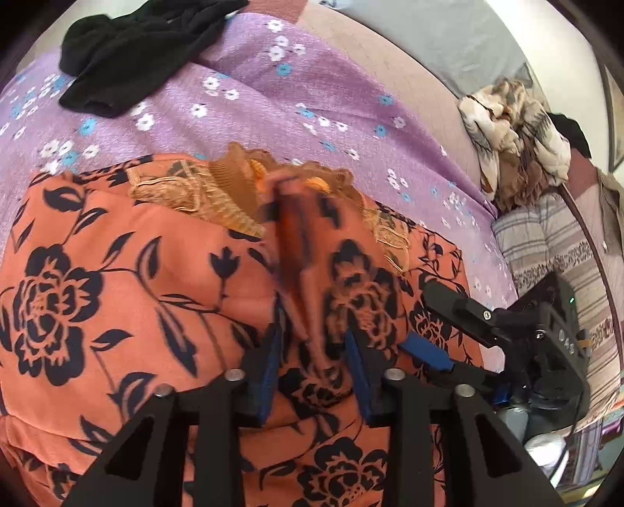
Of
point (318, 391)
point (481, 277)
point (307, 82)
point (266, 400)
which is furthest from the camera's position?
point (481, 277)

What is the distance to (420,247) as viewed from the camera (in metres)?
0.234

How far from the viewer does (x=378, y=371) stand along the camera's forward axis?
8.2 centimetres

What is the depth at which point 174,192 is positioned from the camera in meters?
0.124

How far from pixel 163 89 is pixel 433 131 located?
1.385 feet

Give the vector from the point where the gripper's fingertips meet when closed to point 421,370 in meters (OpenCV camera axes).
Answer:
(0.074, 0.034, 0.006)

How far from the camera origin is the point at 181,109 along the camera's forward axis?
0.551 ft

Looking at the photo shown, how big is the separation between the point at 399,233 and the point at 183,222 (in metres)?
0.197

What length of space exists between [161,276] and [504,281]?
62.1 cm

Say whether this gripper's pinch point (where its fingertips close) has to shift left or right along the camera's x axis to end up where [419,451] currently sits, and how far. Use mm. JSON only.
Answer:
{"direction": "right", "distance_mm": 28}

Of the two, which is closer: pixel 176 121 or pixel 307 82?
pixel 176 121

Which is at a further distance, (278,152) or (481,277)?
(481,277)

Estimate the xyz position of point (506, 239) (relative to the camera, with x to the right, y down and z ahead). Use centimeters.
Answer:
(58.0, -8.4, 53.0)

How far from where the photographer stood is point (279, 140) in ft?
0.712

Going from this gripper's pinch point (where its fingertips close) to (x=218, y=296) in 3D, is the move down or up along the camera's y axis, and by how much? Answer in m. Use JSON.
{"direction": "up", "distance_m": 0.020}

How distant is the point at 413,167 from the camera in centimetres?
35.8

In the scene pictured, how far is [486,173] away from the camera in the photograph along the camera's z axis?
0.440 metres

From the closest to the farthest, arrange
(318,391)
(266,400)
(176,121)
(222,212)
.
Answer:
(266,400), (318,391), (222,212), (176,121)

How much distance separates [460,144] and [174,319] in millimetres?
553

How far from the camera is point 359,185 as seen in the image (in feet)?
0.837

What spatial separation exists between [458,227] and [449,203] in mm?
58

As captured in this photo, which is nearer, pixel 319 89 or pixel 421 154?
pixel 319 89

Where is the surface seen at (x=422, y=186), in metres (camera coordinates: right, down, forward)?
(0.189, -0.137, 0.356)

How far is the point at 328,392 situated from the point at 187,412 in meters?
0.073

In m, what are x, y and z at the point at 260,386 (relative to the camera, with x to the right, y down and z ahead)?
(-0.017, 0.041, 0.074)

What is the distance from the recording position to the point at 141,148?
5.31 inches

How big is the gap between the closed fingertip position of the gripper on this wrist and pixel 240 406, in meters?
0.069
